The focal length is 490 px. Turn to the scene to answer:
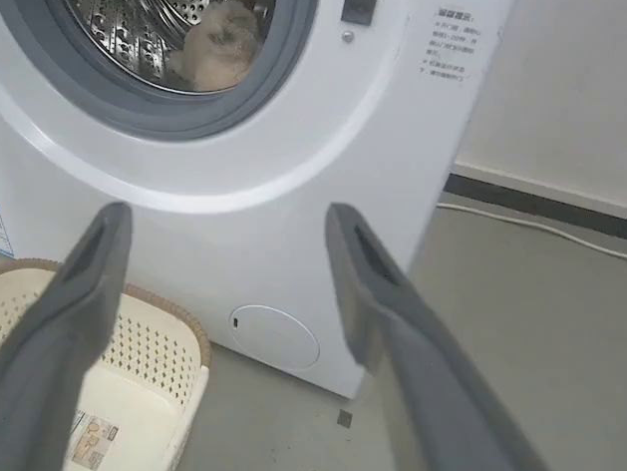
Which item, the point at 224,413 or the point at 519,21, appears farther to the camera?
the point at 519,21

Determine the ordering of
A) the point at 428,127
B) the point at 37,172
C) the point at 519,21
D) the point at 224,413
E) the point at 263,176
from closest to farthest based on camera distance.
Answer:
the point at 428,127 → the point at 263,176 → the point at 37,172 → the point at 224,413 → the point at 519,21

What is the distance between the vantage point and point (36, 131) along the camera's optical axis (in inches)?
20.33

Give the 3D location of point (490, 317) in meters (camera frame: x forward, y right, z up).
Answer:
(0.819, 0.263, -0.122)

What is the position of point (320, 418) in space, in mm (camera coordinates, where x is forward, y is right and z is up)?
(647, 5, -228)

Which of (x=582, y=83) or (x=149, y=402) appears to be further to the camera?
(x=582, y=83)

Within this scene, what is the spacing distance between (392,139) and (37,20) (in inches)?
15.06

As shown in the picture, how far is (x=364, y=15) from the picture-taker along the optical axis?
36.0cm

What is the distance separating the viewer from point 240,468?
0.581 m

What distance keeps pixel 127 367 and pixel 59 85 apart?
360 mm

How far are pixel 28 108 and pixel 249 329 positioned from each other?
374mm

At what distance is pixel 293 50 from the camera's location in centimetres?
38.8

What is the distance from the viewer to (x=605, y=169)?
0.929 meters

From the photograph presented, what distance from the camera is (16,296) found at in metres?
0.553

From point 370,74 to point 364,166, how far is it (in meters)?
0.075

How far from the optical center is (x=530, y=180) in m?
0.979

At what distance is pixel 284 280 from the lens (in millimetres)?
533

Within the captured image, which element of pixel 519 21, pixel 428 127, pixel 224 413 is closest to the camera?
pixel 428 127

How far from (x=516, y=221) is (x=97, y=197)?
30.60 inches

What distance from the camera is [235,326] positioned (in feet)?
2.003

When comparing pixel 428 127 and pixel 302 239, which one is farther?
pixel 302 239

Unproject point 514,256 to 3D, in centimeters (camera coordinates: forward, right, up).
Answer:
(93.3, 34.2, -3.4)

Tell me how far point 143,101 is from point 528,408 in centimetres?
62.5
